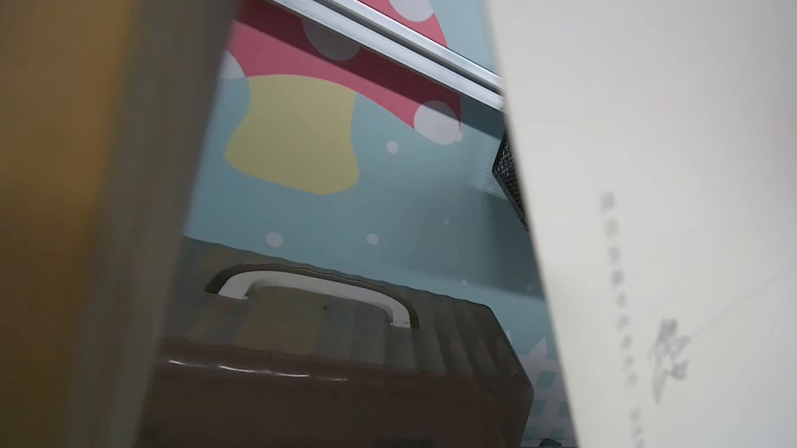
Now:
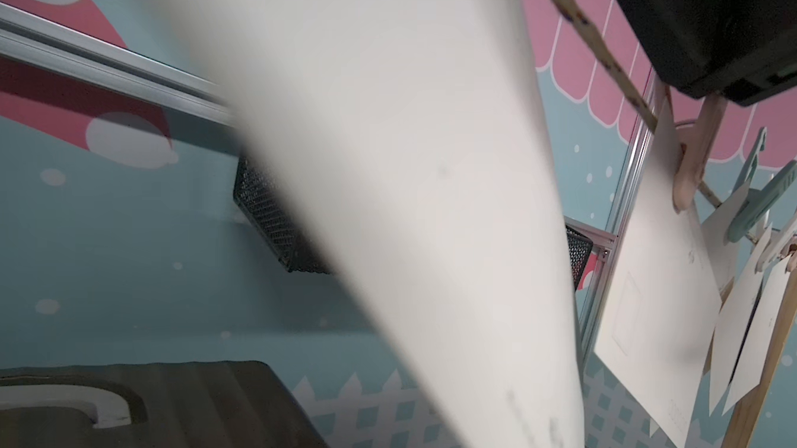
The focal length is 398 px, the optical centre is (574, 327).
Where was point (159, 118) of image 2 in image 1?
[458, 106]
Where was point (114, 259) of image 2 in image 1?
[412, 211]
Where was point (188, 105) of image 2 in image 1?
[479, 94]
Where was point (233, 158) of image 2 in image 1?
[497, 140]
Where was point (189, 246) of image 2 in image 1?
[456, 208]
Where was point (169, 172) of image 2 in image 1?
[456, 148]
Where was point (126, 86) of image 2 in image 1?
[446, 80]
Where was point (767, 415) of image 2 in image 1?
out of view
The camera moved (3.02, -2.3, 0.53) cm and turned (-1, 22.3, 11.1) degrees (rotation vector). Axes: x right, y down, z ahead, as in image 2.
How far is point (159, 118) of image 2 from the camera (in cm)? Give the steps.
Same point in image 1: (458, 106)
Lens distortion: small, but non-square pixels can throw off triangulation
Depth ≈ 32.9 cm
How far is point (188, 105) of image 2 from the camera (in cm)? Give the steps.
Same point in image 1: (479, 94)
Lens distortion: small, but non-square pixels can throw off triangulation
Depth ≈ 31.5 cm
